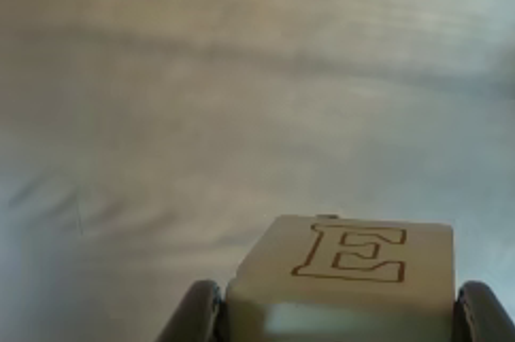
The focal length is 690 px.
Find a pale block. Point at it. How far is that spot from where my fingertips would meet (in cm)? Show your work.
Where the fingertips would meet: pixel (341, 324), depth ≈ 9.5 cm
Pale block: pixel (341, 285), depth ≈ 8.5 cm
Forward = object depth − fingertip depth = 8.5 − 9.5 = -1.0 cm
Right of the fingertips ≈ 0.0 cm
Down from the fingertips ≈ -0.9 cm
Straight-line distance = √(forward² + right² + down²) = √((-1.0)² + 0.0² + (-0.9)²) = 1.3 cm
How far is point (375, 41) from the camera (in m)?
0.310
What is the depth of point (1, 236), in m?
0.406
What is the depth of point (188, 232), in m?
0.358
